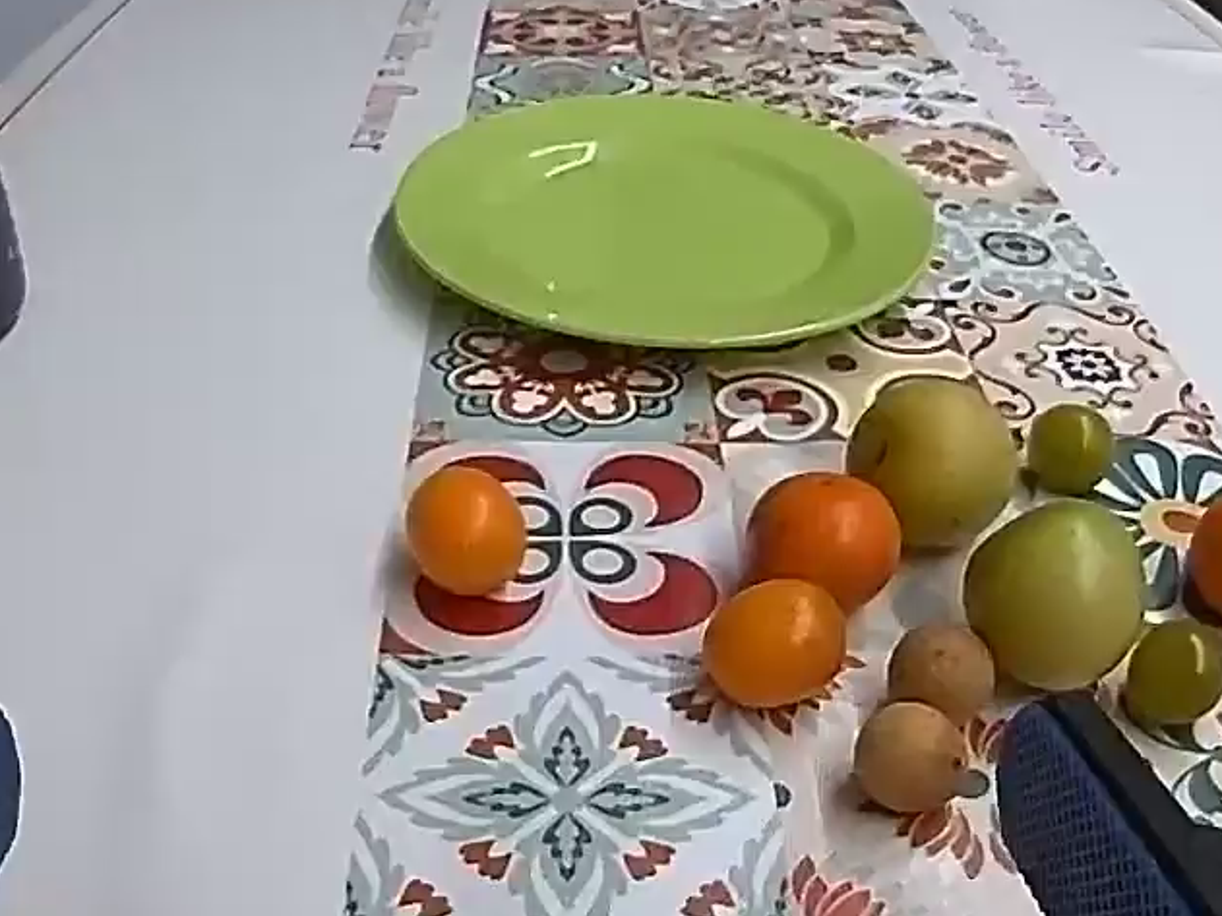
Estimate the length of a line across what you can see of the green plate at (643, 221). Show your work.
Physical size ≈ 21.8 cm
Opposite edges: (396, 220), (932, 220)
Size in the image = 932 - 396 = 536 px
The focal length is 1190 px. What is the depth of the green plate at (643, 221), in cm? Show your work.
Distance = focal length * physical size / size in the image = 1190 * 21.8 / 536 = 48.4 cm
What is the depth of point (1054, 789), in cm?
9.8
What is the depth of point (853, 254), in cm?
45.6
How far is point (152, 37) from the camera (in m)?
0.74
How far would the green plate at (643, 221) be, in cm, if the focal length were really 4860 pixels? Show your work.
Distance = focal length * physical size / size in the image = 4860 * 21.8 / 536 = 197.7 cm
